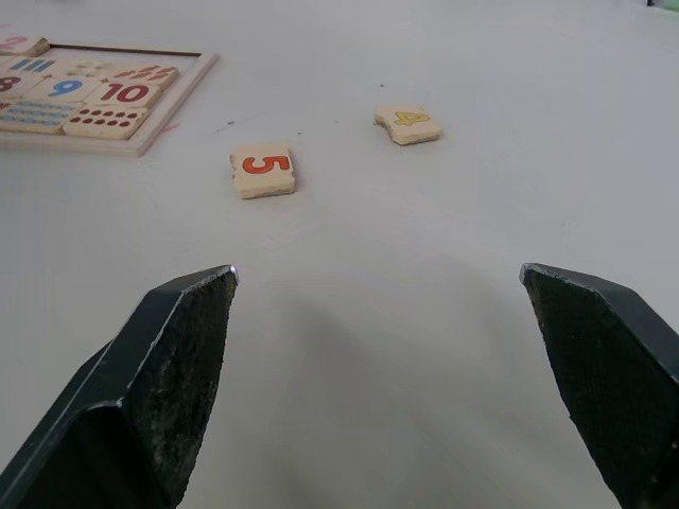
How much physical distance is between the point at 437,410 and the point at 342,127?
16.0 cm

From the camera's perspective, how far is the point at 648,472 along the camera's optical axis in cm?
6.1

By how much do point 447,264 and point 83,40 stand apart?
0.312 m

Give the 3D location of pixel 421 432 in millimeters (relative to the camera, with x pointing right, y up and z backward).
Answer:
(22, -46, -107)

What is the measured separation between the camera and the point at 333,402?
0.114 metres

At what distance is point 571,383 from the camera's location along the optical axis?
0.081 metres

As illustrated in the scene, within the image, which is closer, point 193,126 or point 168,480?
point 168,480

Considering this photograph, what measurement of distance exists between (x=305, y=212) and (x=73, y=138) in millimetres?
131

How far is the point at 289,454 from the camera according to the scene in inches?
3.94

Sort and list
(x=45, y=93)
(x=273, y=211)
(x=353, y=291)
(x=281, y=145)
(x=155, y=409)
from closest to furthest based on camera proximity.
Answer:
(x=155, y=409)
(x=353, y=291)
(x=273, y=211)
(x=281, y=145)
(x=45, y=93)

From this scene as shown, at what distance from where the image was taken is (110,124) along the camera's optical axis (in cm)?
21.5

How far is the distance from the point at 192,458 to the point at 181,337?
0.87 inches

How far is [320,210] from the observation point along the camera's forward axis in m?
0.177

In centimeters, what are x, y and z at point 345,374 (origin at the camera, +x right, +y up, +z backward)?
(0.2, -3.5, -12.1)

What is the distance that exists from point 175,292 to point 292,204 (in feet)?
0.365

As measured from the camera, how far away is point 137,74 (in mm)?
253

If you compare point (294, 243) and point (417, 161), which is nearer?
point (294, 243)

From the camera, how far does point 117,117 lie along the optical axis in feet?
0.716

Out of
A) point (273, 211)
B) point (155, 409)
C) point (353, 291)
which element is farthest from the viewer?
point (273, 211)

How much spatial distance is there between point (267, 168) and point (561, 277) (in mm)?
137

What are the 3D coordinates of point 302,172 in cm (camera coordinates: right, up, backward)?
(-1.7, 3.8, -19.6)

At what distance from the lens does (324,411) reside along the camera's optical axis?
11.1 cm

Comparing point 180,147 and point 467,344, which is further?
point 180,147
